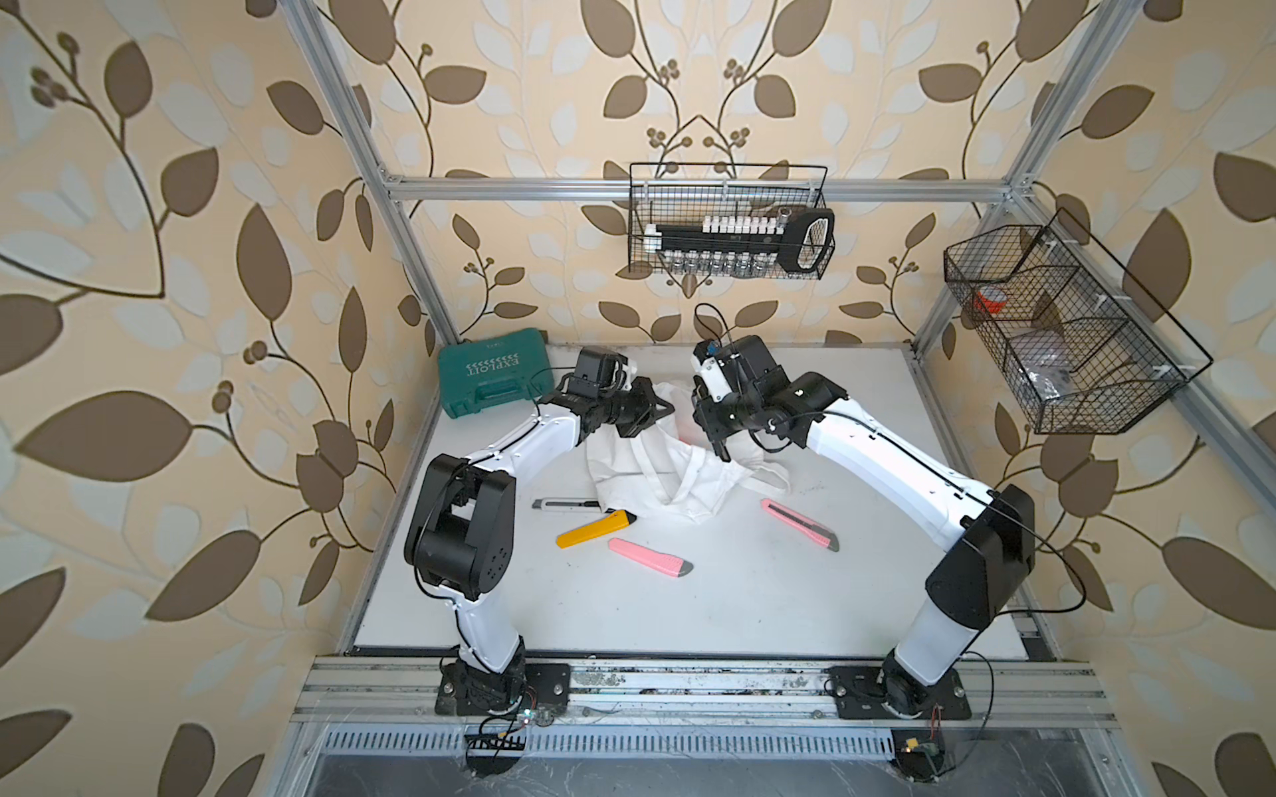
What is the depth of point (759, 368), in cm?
61.9
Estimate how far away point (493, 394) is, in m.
1.116
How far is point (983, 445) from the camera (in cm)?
105.2
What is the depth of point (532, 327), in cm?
122.2
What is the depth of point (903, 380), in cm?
120.0
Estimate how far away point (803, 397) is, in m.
0.573
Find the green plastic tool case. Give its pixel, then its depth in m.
(505, 368), 1.119 m
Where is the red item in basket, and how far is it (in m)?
(987, 298), 0.888 m
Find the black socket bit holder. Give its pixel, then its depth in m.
(718, 246), 0.873 m
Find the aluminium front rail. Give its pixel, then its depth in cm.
(997, 696), 72.0 cm
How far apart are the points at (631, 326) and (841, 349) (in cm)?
52.7
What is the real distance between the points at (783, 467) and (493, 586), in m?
0.587
